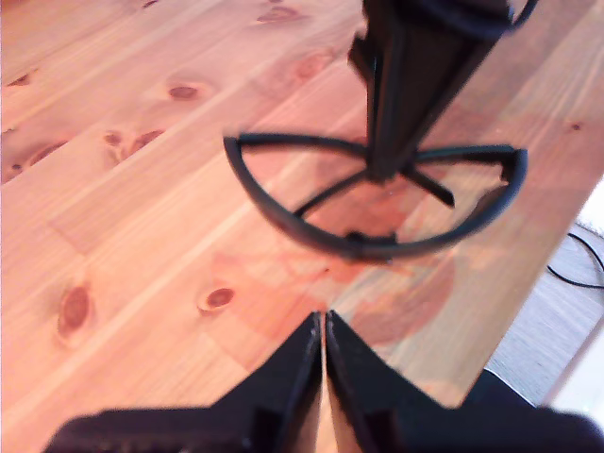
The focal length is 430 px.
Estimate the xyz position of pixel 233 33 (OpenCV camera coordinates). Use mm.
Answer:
(-68, -180, 390)

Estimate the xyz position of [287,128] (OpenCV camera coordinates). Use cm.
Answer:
(-1.6, -8.0, 33.0)

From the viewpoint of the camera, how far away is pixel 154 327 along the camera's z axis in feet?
0.81

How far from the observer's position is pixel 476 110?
0.34m

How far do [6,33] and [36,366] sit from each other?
12.87 inches

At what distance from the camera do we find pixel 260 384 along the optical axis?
8.8 cm

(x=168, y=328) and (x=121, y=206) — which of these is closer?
(x=168, y=328)

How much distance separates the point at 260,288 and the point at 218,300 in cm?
2.6

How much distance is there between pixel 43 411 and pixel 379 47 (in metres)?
0.25

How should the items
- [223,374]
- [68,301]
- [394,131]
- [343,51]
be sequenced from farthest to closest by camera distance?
[343,51] > [68,301] > [223,374] > [394,131]

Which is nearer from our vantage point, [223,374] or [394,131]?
[394,131]

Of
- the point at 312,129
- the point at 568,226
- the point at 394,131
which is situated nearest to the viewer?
the point at 394,131

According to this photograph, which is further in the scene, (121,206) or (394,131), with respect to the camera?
(121,206)

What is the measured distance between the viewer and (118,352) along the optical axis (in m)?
0.24

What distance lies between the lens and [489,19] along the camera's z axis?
0.18 meters

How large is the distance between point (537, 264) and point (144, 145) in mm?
284

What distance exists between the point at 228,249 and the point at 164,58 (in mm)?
202

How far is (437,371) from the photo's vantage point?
0.24m

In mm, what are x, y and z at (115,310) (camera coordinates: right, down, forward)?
(-114, 46, 253)

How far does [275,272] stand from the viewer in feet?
0.87

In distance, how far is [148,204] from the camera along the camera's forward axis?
293 mm

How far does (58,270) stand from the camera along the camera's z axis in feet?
0.88

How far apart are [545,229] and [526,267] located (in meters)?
0.03
